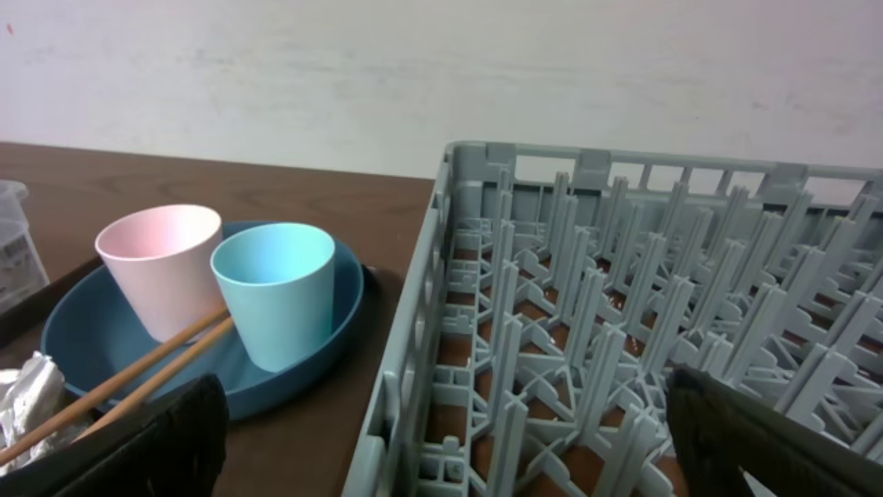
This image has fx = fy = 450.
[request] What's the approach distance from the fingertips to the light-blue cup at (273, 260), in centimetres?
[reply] It's 20.9 cm.
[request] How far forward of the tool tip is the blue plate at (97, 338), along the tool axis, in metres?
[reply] It's 0.178 m.
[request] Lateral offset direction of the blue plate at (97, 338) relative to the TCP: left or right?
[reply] Left, I think.
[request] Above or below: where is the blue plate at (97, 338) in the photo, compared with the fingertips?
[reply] The blue plate at (97, 338) appears above the fingertips in the photo.
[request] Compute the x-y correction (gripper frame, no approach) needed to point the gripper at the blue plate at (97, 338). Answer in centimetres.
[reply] Move the gripper 23.6 cm left and 11.4 cm down.
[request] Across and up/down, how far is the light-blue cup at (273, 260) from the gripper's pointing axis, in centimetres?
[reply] Move 11.6 cm left and 6.8 cm down.
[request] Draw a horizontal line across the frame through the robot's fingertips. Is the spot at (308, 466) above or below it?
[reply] In the frame, the spot at (308, 466) is below the robot's fingertips.
